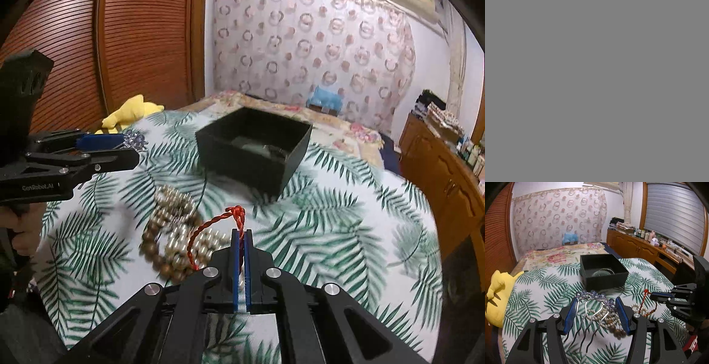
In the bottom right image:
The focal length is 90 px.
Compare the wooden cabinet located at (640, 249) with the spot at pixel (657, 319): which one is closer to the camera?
The spot at pixel (657, 319).
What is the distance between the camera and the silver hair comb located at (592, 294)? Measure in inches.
Around 4.9 in.
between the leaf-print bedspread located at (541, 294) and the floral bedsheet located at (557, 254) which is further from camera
The floral bedsheet.
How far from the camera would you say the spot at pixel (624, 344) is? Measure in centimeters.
Around 13.7 cm.
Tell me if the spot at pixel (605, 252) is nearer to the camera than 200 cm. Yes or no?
Yes.
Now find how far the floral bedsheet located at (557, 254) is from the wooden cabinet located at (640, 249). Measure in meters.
Around 1.332 m.
